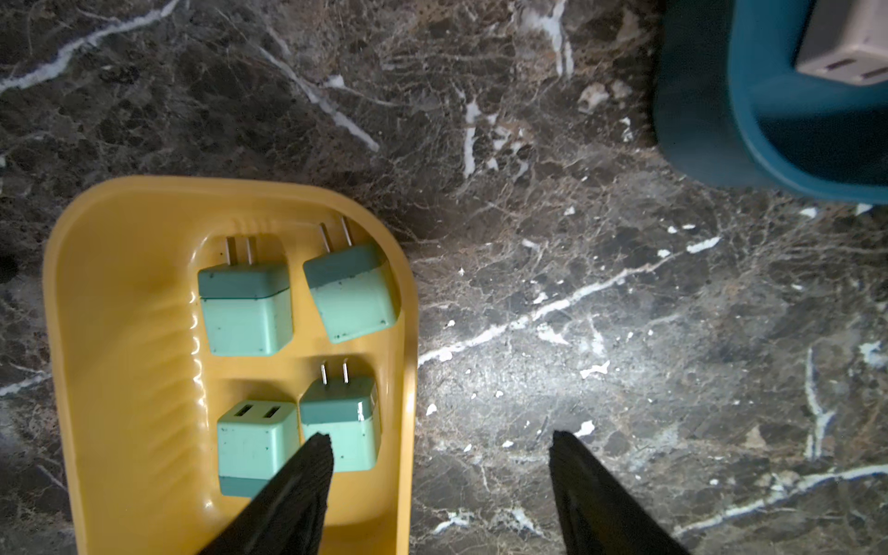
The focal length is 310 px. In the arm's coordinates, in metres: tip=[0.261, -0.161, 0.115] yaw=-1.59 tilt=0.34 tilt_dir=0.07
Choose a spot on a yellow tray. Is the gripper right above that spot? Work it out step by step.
Yellow tray: pixel (120, 289)
Going straight down, the gripper lands at: (443, 336)
Gap right in the image ≈ -0.164 m
Gap up in the image ≈ 0.034 m
Image right, in the arm's axes = (cos(yaw), sin(yaw)) = (cos(-1.59), sin(-1.59)) = (-0.019, -1.000)
Image up, in the arm's axes = (-sin(yaw), cos(yaw)) = (1.000, -0.019)
Move = gap right × image right + gap up × image up = -0.164 × (-0.019, -1.000) + 0.034 × (1.000, -0.019) = (0.037, 0.163) m
New position = tip + move = (0.261, -0.161) + (0.037, 0.163) = (0.298, 0.002) m
Length of the move = √(0.037² + 0.163²) = 0.167 m
Lined up (within 0.02 m)? 0.167 ≥ 0.02, so no
